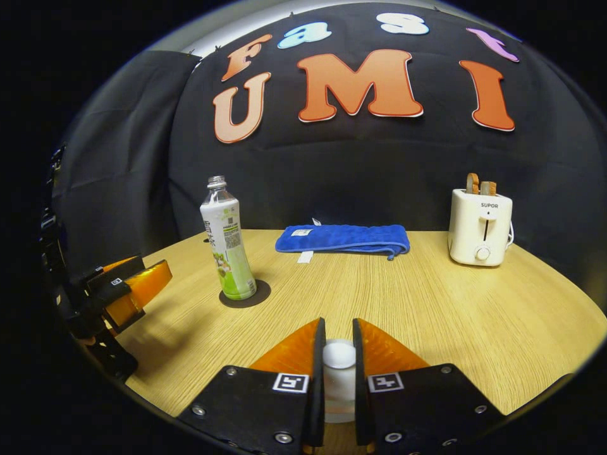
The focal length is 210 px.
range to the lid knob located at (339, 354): 9.7 cm
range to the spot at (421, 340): 17.3 cm
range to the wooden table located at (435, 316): 20.8 cm
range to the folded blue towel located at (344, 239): 49.5 cm
